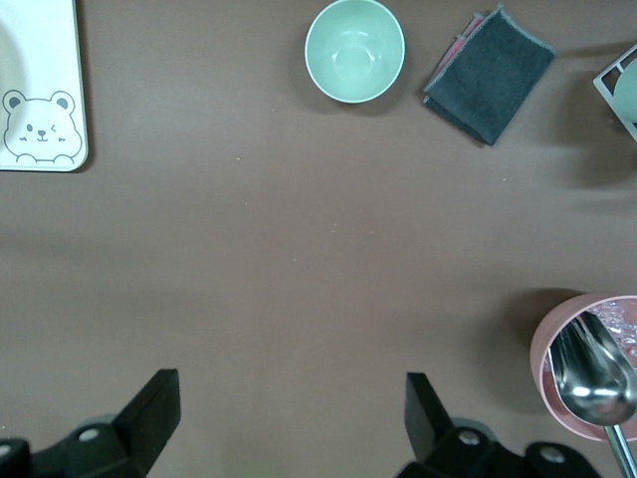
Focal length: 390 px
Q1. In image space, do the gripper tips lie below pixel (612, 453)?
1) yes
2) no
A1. 2

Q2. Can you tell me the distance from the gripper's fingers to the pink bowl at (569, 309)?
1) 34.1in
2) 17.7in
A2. 2

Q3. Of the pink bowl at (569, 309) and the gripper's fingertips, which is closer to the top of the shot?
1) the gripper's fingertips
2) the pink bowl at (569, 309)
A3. 2

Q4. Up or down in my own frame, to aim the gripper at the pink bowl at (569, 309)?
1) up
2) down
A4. 2

